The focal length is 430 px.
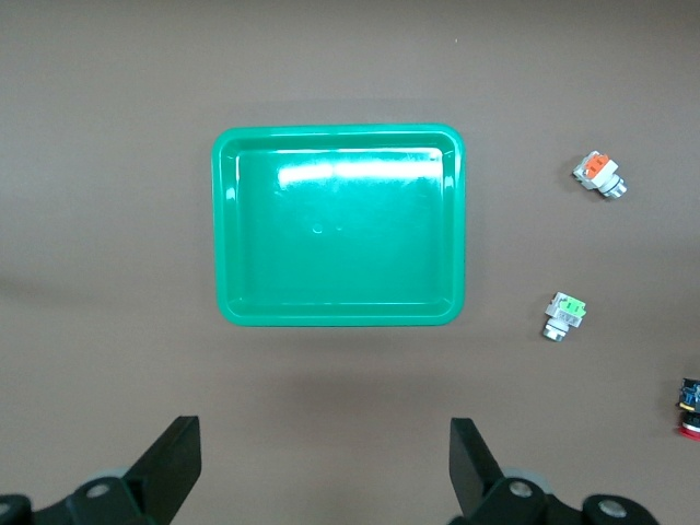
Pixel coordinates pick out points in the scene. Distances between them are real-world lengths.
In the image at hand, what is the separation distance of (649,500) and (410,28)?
737 millimetres

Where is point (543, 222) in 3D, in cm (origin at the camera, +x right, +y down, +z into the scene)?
(25.8, -6.1, 57.5)

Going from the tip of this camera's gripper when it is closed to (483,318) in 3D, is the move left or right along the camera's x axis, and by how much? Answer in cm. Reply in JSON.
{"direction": "right", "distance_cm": 19.2}

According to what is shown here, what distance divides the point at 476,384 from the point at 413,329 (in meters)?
0.118

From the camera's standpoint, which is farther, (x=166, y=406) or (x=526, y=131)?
(x=166, y=406)

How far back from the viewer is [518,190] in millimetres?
573

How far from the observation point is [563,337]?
586mm

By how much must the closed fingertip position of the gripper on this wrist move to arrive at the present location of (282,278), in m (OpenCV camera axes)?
(-0.088, -0.047, 0.428)

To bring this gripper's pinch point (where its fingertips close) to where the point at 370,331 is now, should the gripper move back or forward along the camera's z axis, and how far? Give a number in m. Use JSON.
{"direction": "forward", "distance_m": 0.430}

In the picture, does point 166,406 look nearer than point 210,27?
No

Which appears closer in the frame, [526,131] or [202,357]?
[526,131]

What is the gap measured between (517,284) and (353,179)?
268 mm

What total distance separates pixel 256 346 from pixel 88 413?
275mm

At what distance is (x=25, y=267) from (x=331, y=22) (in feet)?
1.816

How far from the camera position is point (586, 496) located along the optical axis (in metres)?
0.603

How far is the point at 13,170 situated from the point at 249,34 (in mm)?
385

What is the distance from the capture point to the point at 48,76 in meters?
0.583

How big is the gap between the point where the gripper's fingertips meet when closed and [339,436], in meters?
0.480

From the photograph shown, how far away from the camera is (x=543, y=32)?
0.555 meters

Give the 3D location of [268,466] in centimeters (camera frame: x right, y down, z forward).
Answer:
(-12.4, 29.1, 61.6)

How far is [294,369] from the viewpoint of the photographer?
60.3cm

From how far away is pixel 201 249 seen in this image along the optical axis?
595 mm

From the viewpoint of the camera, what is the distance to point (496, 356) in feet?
1.941

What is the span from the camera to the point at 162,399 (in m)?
0.614

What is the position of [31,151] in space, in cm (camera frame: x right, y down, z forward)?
(-45.4, -16.3, 59.2)
